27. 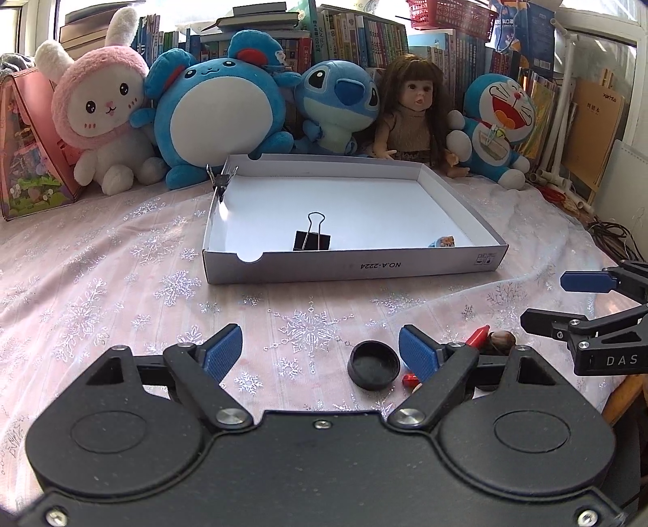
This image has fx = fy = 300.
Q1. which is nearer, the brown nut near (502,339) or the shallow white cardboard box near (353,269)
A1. brown nut

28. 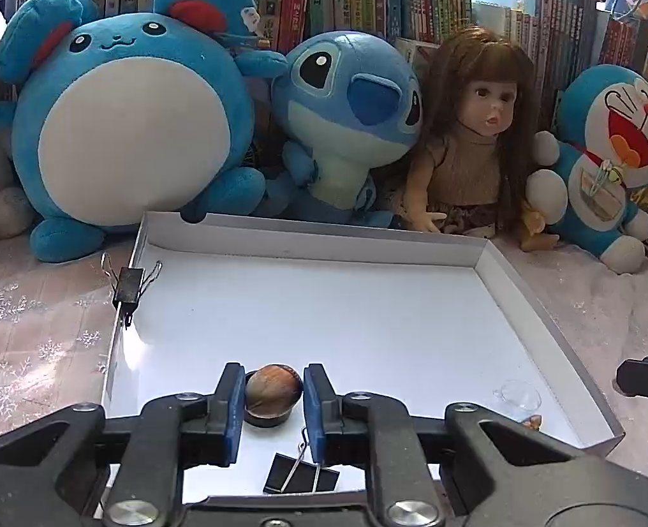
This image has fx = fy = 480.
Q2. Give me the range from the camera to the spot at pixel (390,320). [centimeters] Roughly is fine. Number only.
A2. 34

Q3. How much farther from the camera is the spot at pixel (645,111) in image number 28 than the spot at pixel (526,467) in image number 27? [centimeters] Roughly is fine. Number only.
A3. 42

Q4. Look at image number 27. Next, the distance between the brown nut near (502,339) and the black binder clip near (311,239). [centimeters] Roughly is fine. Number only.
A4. 19

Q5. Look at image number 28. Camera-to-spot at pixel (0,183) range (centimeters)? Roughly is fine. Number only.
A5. 34

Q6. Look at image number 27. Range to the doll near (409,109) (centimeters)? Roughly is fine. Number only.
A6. 47

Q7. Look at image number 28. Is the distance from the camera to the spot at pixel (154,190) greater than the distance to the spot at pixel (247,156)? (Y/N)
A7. N

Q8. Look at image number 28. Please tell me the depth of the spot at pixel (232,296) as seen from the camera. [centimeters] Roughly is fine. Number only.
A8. 33

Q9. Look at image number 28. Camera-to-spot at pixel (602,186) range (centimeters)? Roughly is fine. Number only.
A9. 49

